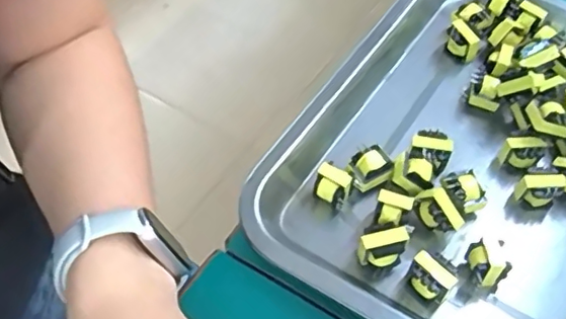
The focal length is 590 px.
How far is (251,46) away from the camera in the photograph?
222.7cm

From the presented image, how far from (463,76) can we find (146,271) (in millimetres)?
258

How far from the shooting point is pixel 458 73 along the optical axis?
415 millimetres

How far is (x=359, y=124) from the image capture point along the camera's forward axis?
0.394 meters

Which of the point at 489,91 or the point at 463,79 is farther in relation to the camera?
the point at 463,79

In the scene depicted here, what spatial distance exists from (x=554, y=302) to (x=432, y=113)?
14.8 centimetres

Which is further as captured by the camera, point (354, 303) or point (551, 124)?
point (551, 124)

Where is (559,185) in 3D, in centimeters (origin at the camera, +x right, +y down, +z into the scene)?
(16.2, 1.5, 33.1)

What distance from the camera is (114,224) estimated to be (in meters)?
0.286

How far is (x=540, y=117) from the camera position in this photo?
1.122 feet

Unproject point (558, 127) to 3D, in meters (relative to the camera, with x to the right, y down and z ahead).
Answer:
(0.165, -0.019, 0.340)

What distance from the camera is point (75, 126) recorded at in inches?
13.60

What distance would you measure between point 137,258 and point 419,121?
203 millimetres

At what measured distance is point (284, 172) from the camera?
1.206ft

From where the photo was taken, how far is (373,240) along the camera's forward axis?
0.305 meters

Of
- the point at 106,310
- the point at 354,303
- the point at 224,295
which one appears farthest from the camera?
the point at 224,295

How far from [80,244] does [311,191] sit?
0.131m

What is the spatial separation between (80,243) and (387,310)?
15.0cm

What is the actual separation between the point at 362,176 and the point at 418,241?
49mm

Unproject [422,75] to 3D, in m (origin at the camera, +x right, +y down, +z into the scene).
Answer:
(0.103, -0.061, 0.424)

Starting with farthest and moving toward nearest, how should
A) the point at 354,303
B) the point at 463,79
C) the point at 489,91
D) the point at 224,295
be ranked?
the point at 463,79
the point at 489,91
the point at 224,295
the point at 354,303

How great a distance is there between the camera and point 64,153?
1.108 feet

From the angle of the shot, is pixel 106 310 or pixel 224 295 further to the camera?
pixel 224 295
